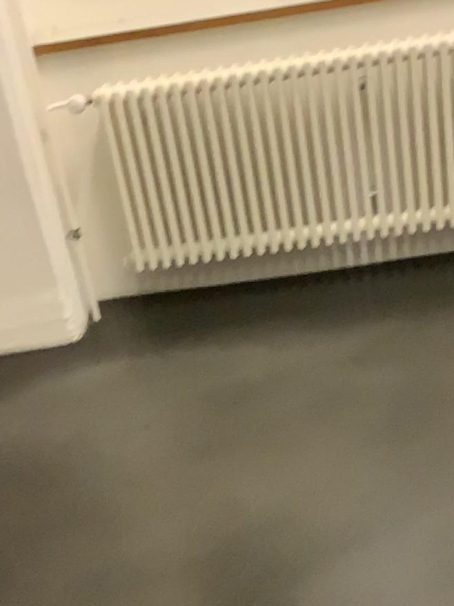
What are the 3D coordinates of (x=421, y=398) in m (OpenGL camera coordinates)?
(0.51, -0.25, -2.85)

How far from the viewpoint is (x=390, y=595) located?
2.13 m

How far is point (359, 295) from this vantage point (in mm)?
3589

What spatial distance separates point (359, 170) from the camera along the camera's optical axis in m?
3.59

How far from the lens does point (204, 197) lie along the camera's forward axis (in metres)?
3.62

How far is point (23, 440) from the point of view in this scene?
302cm

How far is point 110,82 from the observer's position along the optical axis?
3554mm

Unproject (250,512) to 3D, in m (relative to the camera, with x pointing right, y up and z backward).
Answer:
(0.05, -0.48, -2.50)

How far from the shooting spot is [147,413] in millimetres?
3044

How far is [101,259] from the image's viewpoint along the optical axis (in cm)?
374

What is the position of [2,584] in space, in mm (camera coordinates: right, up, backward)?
(-496, -621, -2391)

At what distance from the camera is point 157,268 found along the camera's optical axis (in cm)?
380
